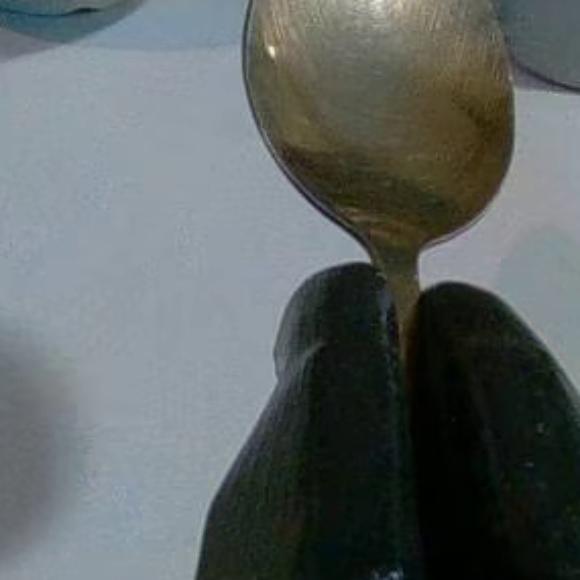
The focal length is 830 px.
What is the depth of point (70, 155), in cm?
25.6
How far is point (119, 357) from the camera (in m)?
0.21
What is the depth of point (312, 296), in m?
0.09
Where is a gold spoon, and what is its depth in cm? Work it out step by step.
Location: (381, 66)
Edges: (286, 172), (491, 8)
Apparent size = √((491 − 286)² + (172 − 8)²) = 263 px
True size ≈ 4.0 cm
Distance = focal length × true size / apparent size = 830 × 4.0 / 263 = 12.6 cm
